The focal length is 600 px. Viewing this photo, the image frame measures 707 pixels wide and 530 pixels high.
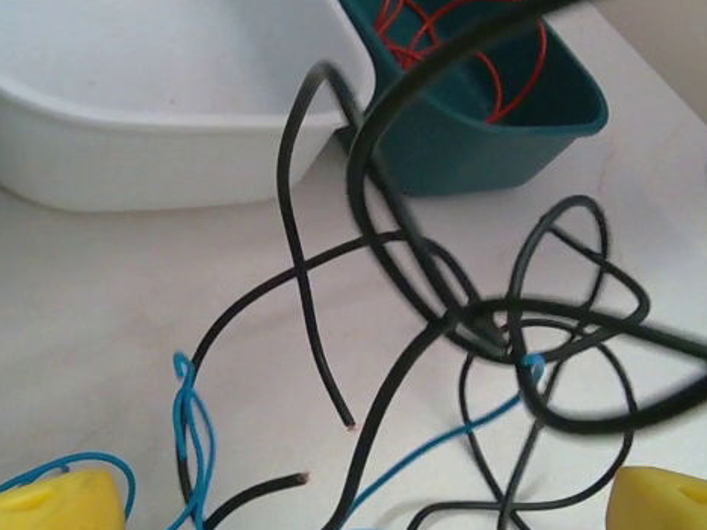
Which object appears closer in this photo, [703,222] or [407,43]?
[407,43]

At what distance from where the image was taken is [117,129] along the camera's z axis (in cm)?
18.1

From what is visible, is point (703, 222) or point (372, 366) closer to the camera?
point (372, 366)

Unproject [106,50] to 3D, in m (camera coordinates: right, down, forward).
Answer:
(-0.117, -0.102, 0.283)

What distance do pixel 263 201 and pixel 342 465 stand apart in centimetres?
12.2

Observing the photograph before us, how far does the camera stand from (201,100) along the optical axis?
0.292 metres

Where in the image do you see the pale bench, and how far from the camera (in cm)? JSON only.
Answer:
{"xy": [6, 355], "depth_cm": 18.8}

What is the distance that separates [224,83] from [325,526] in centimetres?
21.9

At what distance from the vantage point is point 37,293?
203 mm

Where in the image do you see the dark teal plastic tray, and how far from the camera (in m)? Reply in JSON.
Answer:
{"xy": [543, 114], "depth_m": 0.379}

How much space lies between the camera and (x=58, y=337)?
0.198 metres

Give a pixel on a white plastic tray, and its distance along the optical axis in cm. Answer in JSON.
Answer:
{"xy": [112, 144], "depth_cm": 19.1}

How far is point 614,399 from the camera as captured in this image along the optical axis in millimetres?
302

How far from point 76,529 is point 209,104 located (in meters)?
0.243

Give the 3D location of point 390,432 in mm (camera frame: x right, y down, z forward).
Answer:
(15, 66, 233)

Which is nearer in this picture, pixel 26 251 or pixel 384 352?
pixel 26 251

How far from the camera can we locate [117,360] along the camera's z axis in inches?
7.97

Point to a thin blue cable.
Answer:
(192,425)

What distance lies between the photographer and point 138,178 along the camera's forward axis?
21.3 centimetres

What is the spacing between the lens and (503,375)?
0.277 m

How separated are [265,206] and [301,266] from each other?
3.7 cm
